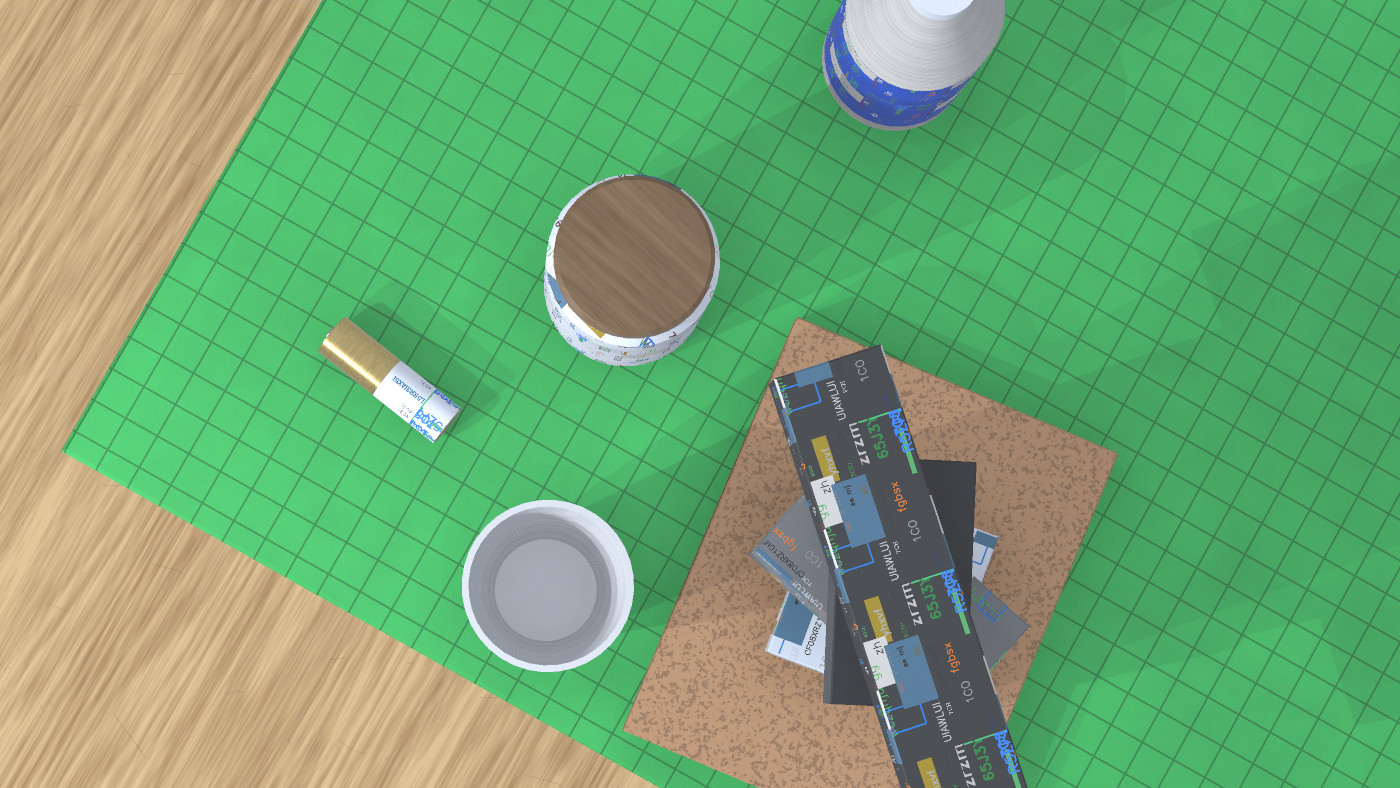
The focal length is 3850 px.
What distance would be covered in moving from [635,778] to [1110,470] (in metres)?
0.70

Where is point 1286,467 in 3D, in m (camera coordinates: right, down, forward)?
(0.281, 0.035, 1.843)

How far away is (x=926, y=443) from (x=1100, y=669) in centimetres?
13.8

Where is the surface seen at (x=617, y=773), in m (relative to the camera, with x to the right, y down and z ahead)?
(-0.052, 0.241, 2.444)

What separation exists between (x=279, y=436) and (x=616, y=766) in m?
0.68

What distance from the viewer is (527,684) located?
181.7 cm

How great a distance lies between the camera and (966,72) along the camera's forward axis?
1698 mm

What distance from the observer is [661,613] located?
182.2 centimetres

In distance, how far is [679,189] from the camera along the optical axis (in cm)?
172.0

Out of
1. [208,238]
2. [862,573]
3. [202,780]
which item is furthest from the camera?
[202,780]

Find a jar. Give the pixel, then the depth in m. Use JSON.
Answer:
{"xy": [630, 269], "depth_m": 1.697}

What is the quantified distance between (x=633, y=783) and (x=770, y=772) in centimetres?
65.4

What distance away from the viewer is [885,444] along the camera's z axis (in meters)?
1.66

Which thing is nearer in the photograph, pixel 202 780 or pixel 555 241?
pixel 555 241

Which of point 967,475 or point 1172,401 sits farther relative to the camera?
point 1172,401

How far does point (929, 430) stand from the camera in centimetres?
181.4

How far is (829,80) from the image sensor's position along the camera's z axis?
1831 mm

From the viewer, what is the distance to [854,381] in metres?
1.66
